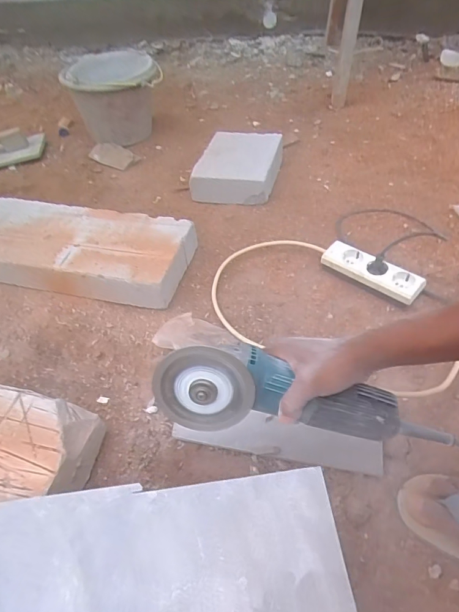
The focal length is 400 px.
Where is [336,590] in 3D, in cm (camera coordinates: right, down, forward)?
(10.2, 26.9, 37.8)

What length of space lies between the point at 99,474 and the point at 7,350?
1.023 ft

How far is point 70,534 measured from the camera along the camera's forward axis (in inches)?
16.89

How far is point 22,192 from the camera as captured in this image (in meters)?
1.123

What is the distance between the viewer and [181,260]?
0.801 meters

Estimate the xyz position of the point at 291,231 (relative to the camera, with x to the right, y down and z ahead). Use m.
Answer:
(0.143, -0.173, 0.922)

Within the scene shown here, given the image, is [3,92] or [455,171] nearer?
[455,171]

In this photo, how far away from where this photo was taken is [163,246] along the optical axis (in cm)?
78.9

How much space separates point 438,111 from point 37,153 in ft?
4.276

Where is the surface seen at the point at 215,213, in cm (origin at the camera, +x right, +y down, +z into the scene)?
(-3.6, -23.2, 100.6)

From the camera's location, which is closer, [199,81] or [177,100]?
[177,100]

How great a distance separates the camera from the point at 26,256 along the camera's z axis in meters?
0.799

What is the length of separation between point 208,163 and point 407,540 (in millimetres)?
899

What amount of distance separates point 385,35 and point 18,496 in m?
2.358

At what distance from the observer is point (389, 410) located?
438 millimetres

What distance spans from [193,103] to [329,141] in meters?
0.623

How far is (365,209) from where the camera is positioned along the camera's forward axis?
960 mm

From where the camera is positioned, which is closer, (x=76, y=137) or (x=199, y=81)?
(x=76, y=137)

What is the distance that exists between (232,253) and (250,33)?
5.514ft

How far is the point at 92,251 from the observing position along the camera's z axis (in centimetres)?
79.1

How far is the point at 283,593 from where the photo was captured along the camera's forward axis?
0.381 meters

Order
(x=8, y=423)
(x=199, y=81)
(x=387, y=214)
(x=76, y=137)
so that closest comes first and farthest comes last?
(x=8, y=423) → (x=387, y=214) → (x=76, y=137) → (x=199, y=81)

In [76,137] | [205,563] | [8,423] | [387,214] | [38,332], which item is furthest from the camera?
[76,137]
